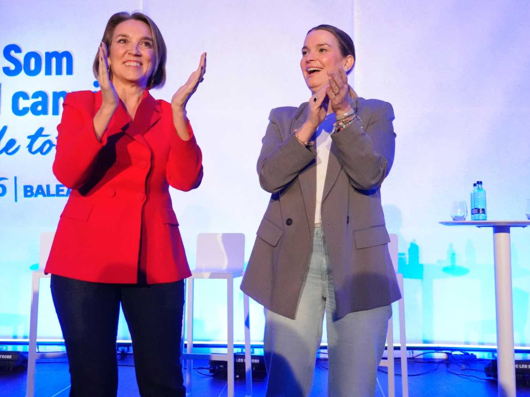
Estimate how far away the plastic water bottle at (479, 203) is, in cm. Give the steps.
Opposite edges: (478, 181), (479, 220)
Real size ≈ 27.1 cm
Size in the image = √((479 − 478)² + (220 − 181)²) = 39 px
Focal length ≈ 540 px
Distance = focal length × real size / size in the image = 540 × 27.1 / 39 = 375.2 cm
